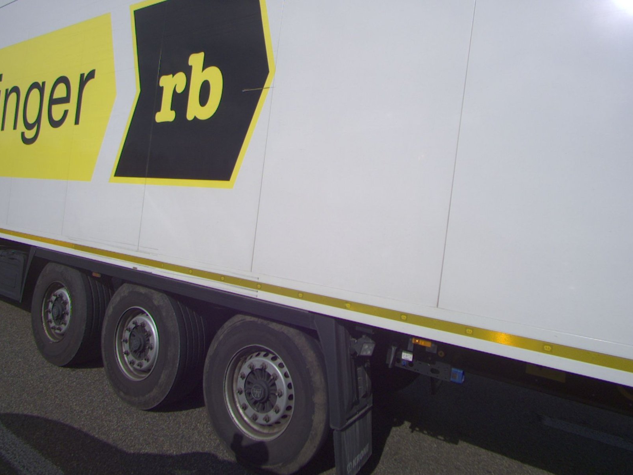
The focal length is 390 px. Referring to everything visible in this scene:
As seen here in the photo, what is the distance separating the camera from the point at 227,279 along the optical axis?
10.2 ft

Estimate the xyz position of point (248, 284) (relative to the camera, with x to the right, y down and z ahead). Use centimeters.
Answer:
(-43, 29, 246)

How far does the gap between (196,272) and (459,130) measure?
191 centimetres

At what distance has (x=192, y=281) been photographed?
3.12 meters

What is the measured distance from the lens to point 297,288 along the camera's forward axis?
7.71 feet

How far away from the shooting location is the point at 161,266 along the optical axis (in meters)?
3.01

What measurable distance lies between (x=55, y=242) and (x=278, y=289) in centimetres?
267

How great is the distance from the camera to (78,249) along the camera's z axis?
11.7ft

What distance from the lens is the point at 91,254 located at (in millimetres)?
3449

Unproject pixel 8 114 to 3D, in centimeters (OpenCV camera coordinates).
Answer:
(-359, -137, 453)

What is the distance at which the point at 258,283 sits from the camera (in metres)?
2.47

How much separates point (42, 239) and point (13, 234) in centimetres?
64

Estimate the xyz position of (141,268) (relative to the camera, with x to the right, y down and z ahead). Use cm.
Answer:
(-152, 26, 336)

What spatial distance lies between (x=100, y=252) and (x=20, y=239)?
166 centimetres

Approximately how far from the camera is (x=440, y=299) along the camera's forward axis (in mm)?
1935

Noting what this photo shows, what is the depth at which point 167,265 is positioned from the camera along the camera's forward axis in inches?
118

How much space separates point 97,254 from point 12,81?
2701 millimetres

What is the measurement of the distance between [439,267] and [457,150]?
1.87 ft

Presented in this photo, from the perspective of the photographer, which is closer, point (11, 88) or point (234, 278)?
point (234, 278)
